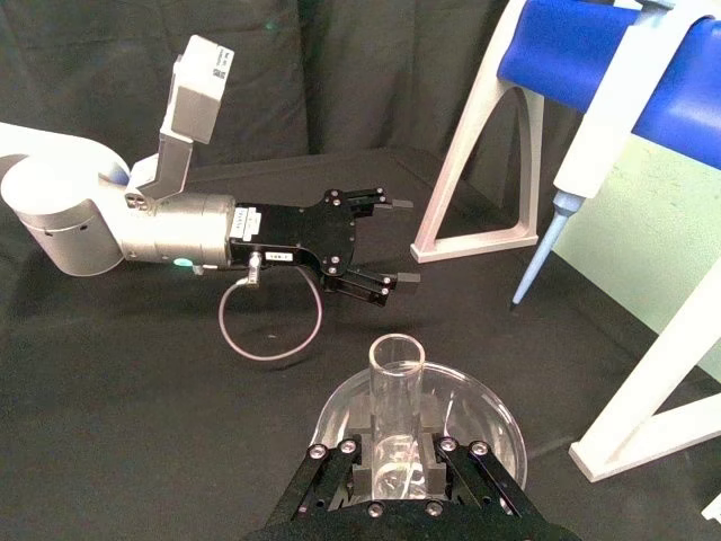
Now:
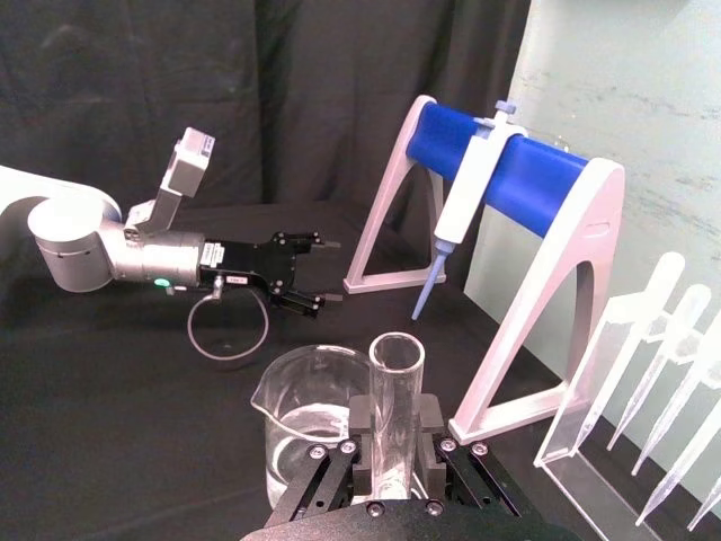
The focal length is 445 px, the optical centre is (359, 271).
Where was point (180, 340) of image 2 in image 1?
[216, 331]
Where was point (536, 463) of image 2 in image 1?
[708, 514]
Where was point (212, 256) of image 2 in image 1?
[245, 226]
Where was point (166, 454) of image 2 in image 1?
[197, 490]
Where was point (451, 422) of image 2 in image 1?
[572, 444]
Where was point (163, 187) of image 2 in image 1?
[165, 131]
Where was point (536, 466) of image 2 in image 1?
[708, 517]
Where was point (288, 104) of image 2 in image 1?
[335, 28]
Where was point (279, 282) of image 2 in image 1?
[335, 258]
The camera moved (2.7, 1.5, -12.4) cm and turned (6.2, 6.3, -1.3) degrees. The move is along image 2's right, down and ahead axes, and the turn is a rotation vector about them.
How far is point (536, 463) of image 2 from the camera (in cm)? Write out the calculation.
In image 1: (708, 514)
Lens distortion: small
Without the rotation = (708, 514) rotated by (-6.2, -6.3, 1.3) degrees = (649, 566)
Shift in x = 649 − 536 = 113 px
Pixels from centre = 649 − 359 = 290 px
Depth = (focal length × move right − pixels from centre × move ahead) ÷ shift = (445 × 2.7 − 290 × (-12.4)) ÷ 113 = (1201.5 − (-3596)) ÷ 113 = 4797.5 ÷ 113 = 42.5 cm
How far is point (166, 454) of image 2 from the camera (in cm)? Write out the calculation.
In image 1: (197, 490)
Lens distortion: small
Without the rotation = (197, 490) rotated by (-6.2, -6.3, 1.3) degrees = (120, 562)
Shift in y = 562 − 454 = 108 px
Pixels from centre = 562 − 271 = 291 px
Depth = (focal length × move down − pixels from centre × move ahead) ÷ shift = (445 × 1.5 − 291 × (-12.4)) ÷ 108 = (667.5 − (-3608.4)) ÷ 108 = 4275.9 ÷ 108 = 39.6 cm
